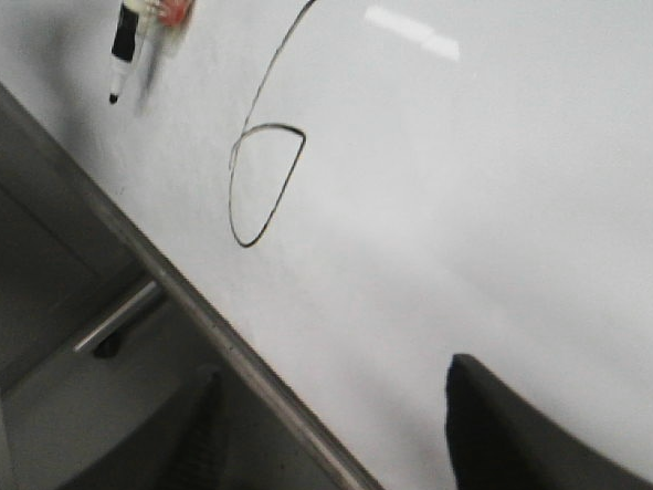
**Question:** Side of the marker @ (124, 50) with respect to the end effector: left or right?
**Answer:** Left!

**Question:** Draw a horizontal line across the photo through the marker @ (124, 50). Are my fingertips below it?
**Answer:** Yes.

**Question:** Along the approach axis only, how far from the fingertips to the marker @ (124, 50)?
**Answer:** Looks like 10.1 inches.

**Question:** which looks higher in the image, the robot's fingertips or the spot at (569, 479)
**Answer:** The robot's fingertips are higher in the image.

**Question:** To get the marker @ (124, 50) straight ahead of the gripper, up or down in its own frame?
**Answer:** Shift up.

